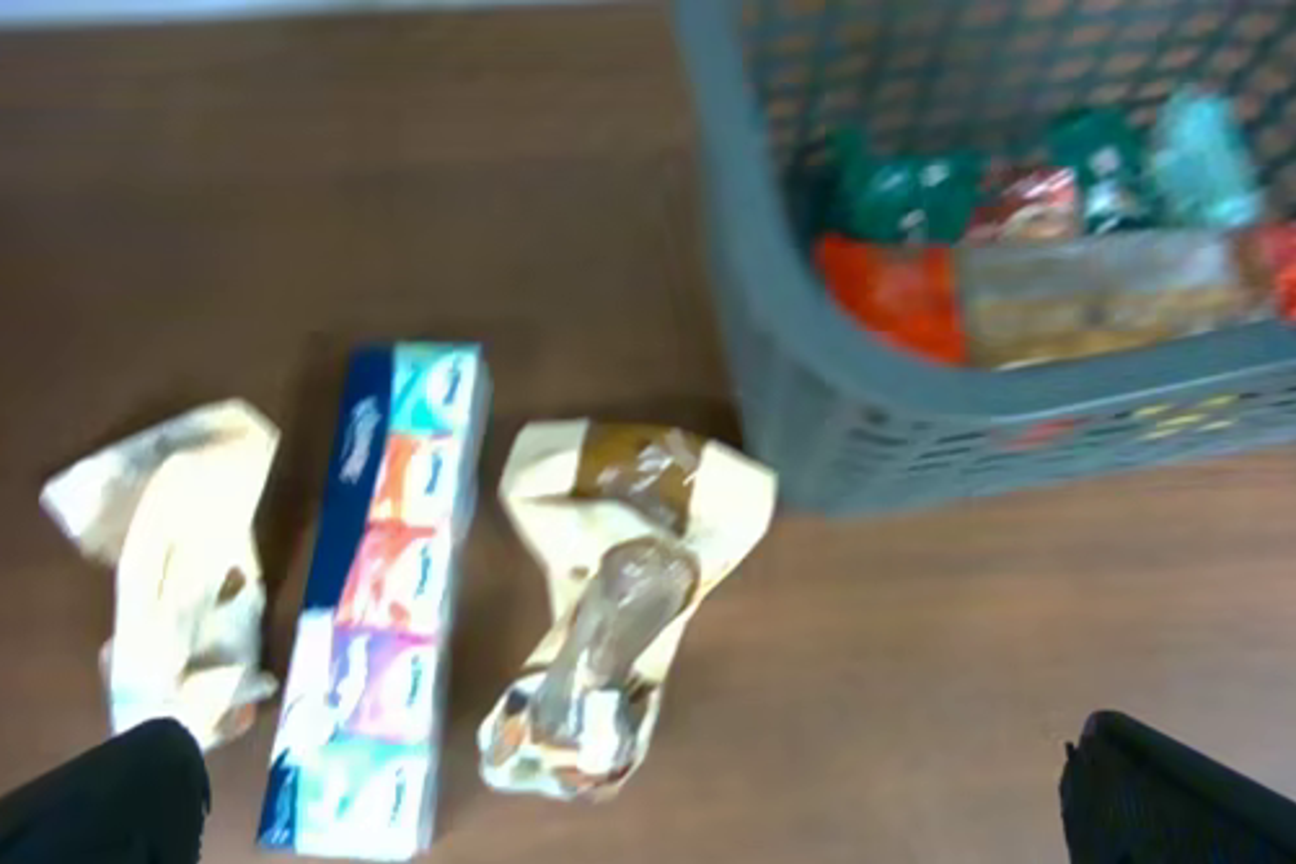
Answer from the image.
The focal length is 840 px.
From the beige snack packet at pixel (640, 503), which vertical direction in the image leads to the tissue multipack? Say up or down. Down.
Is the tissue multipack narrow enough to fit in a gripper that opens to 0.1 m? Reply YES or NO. YES.
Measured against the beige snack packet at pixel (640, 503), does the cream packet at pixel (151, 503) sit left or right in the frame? Left.
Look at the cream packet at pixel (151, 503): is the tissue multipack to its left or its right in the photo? Right.
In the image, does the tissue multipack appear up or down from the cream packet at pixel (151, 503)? Down.
